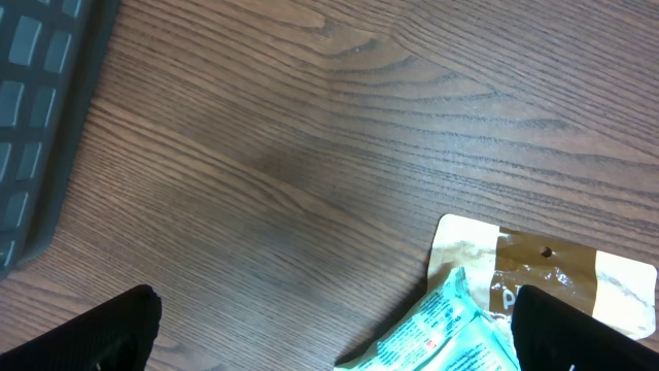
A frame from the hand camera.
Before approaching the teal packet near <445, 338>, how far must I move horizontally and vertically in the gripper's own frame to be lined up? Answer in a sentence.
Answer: The sideways and vertical offset from the gripper's axis to the teal packet near <445, 338> is 7.8 centimetres to the right and 11.7 centimetres down.
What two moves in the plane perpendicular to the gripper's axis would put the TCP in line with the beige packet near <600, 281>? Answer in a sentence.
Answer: The in-plane displacement from the gripper axis to the beige packet near <600, 281> amounts to 19.5 centimetres to the right and 9.4 centimetres down.
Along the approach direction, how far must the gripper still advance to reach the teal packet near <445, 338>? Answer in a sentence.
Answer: The forward offset of the teal packet near <445, 338> from the gripper's fingertips along the gripper's pointing direction is 8.5 centimetres.
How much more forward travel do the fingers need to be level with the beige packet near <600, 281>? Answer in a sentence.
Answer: The approach depth from the fingertips to the beige packet near <600, 281> is about 11.3 centimetres.
